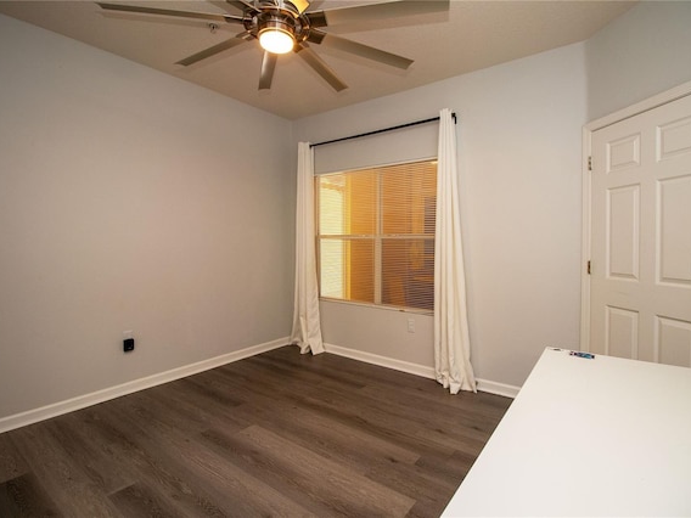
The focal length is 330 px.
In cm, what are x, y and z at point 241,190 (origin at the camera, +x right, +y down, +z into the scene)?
(-115, -76, 376)

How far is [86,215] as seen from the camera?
2.69m

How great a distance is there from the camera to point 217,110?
11.5ft

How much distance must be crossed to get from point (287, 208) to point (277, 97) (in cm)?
128

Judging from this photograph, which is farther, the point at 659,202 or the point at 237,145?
the point at 237,145

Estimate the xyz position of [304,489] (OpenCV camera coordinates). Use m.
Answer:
(-0.21, 1.22, 1.77)

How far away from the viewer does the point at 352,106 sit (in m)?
3.73

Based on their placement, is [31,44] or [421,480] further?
[31,44]

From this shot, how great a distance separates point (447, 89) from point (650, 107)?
1.58 m

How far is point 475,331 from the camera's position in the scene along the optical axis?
2984 millimetres

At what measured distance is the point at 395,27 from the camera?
2317mm

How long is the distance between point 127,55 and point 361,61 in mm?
1929

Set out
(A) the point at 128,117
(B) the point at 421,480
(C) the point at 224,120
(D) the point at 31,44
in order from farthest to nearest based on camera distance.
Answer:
(C) the point at 224,120
(A) the point at 128,117
(D) the point at 31,44
(B) the point at 421,480

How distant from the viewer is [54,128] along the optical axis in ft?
8.31

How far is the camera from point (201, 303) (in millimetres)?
3418

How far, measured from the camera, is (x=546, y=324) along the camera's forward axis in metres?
2.64

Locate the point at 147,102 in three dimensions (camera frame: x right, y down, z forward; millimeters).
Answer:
(-1734, -1377, 3006)

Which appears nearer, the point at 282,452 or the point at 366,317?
the point at 282,452

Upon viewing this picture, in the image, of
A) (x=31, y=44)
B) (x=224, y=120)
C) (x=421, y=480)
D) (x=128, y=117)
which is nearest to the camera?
(x=421, y=480)

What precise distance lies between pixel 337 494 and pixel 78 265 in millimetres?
2505

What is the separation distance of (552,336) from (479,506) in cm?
239

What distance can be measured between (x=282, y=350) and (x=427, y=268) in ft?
6.60

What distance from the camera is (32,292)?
2462 mm
